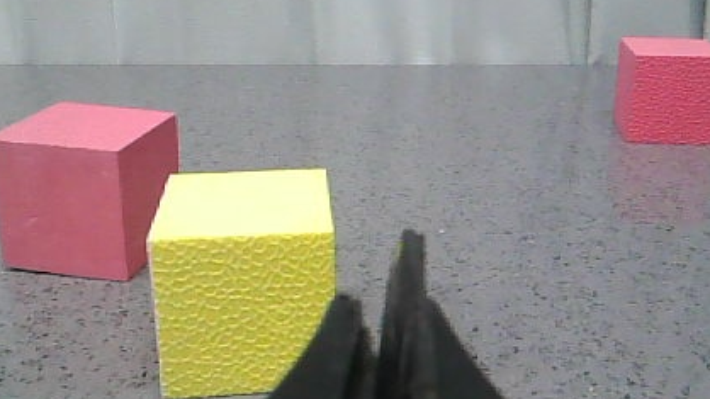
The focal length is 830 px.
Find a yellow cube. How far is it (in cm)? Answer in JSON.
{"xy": [242, 240], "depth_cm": 26.9}
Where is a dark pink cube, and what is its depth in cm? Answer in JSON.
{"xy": [78, 170], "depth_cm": 35.3}
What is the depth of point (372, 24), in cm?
78.2
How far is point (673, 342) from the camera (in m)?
0.322
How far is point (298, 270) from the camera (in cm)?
27.5
